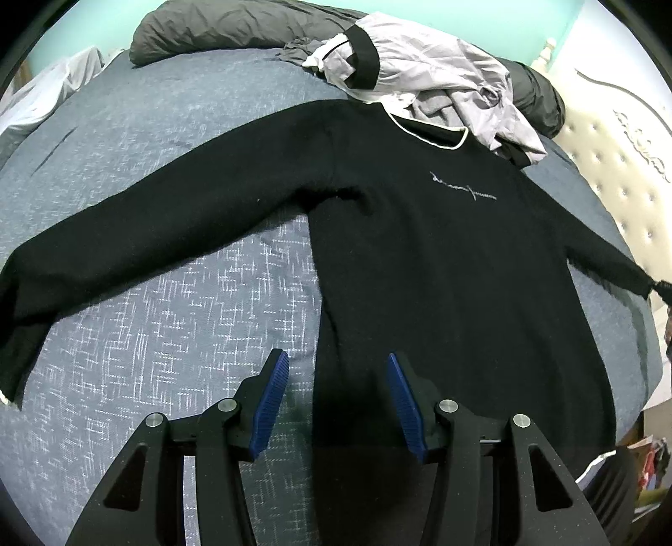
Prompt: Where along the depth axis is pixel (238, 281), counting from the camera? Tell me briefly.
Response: I'd say 19.2cm.

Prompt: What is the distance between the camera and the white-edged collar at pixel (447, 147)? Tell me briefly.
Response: Looks like 36.7cm.

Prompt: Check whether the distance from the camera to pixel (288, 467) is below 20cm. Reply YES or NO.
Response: YES.

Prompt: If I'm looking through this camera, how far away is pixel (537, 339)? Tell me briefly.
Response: Depth: 22.3cm.

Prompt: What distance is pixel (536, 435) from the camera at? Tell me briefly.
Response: Its depth is about 5.4cm.

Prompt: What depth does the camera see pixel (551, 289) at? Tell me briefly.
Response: Close to 26.9cm.

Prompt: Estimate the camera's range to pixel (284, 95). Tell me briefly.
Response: It's about 35.4cm away.

